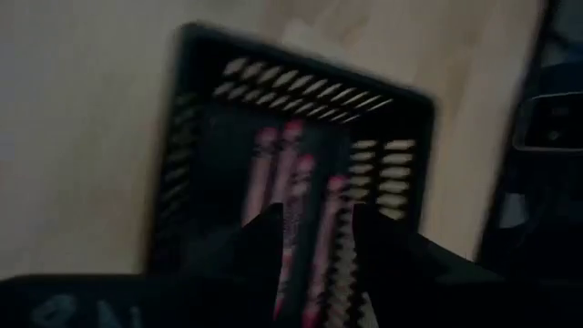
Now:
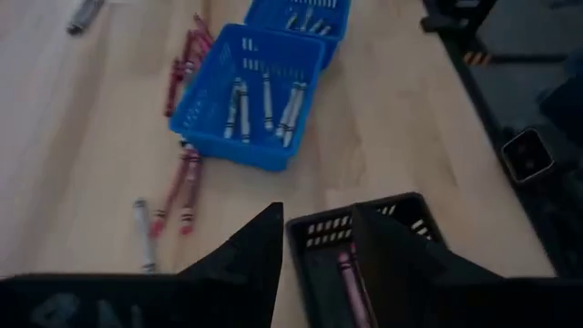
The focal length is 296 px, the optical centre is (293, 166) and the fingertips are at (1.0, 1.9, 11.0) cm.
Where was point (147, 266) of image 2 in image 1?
out of view
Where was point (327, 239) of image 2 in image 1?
[255, 97]
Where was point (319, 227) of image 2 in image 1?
[252, 69]
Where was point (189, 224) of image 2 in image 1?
out of view
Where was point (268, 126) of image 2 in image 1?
out of view
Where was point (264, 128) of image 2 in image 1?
out of view
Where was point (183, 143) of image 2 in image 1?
out of view
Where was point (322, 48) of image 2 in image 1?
out of view
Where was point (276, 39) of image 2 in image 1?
out of view
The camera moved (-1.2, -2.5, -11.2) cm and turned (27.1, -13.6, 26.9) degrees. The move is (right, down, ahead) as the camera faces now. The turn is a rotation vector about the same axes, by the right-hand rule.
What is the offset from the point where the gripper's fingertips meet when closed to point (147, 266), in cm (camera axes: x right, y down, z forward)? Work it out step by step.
In image 1: out of view, so can't triangulate
Depth by eye ≈ 24.6 cm
Right of the camera = (x − centre x) × depth ÷ focal length = (147 − 293) × 24.6 ÷ 296 = -12.1 cm
Down from the camera = (y − centre y) × depth ÷ focal length = (266 − 166) × 24.6 ÷ 296 = 8.3 cm
From the fingertips = (right, down, depth) − fingertips = (-12.1, 8.3, 24.6) − (1.0, 1.9, 11.0) = (-13.1, 6.4, 13.6) cm
If I closed now, would that point be between the fingertips? no
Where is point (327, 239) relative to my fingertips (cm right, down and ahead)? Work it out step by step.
In image 1: (255, 97)
Lens distortion: small
With the camera's turn undone = (255, 97) rotated by (-27.1, 13.6, -26.9) degrees = (330, 243)
Disparity in y = 243 − 239 = 4 px, too small to triangulate
Depth by eye ≈ 24.7 cm
Right of the camera = (x − centre x) × depth ÷ focal length = (327 − 293) × 24.7 ÷ 296 = 2.8 cm
Down from the camera = (y − centre y) × depth ÷ focal length = (239 − 166) × 24.7 ÷ 296 = 6.1 cm
From the fingertips = (right, down, depth) − fingertips = (2.8, 6.1, 24.7) − (1.0, 1.9, 11.0) = (1.8, 4.2, 13.7) cm
If I closed now, would that point be between the fingertips? no
